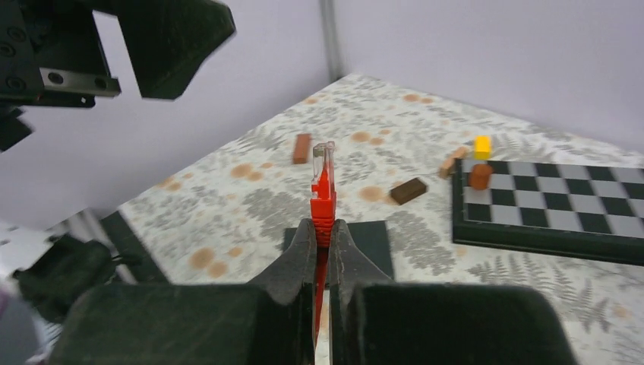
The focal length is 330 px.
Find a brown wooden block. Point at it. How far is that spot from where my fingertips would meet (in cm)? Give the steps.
Where the fingertips would meet: at (323, 226), depth ≈ 14.9 cm
Brown wooden block: at (412, 189), depth ≈ 55.8 cm
Forward = object depth - fingertip depth = 55.8 - 14.9 = 40.9 cm
Right of the fingertips ≈ 14.9 cm
Down from the fingertips ≈ -1.3 cm
Total distance = sqrt(forward^2 + right^2 + down^2) = sqrt(40.9^2 + 14.9^2 + (-1.3)^2) = 43.5 cm
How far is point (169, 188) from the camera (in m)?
0.672
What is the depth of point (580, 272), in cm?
42.2
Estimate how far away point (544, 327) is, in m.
0.031
